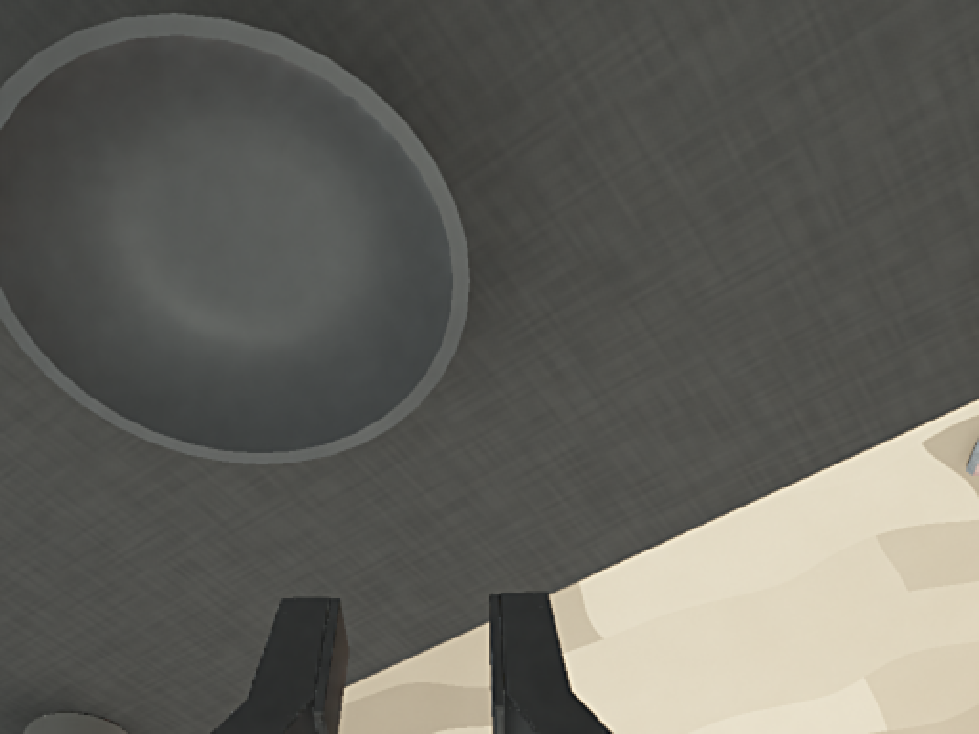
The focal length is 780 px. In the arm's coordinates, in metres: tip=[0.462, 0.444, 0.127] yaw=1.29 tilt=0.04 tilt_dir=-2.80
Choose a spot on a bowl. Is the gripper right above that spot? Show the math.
Bowl: pixel (224, 239)
Spot straight below the gripper: (432, 431)
Gap right in the image ≈ -0.040 m
Gap up in the image ≈ 0.053 m
Image right, in the arm's axes = (cos(yaw), sin(yaw)) = (cos(1.29), sin(1.29)) = (0.277, 0.961)
Image up, in the arm's axes = (-sin(yaw), cos(yaw)) = (-0.961, 0.277)
Move = gap right × image right + gap up × image up = -0.040 × (0.277, 0.961) + 0.053 × (-0.961, 0.277) = (-0.062, -0.024) m
Target = tip + move = (0.462, 0.444) + (-0.062, -0.024) = (0.400, 0.420) m
Length of the move = √((-0.062)² + (-0.024)²) = 0.066 m
Lined up (within 0.02 m)? 0.066 ≥ 0.02, so no
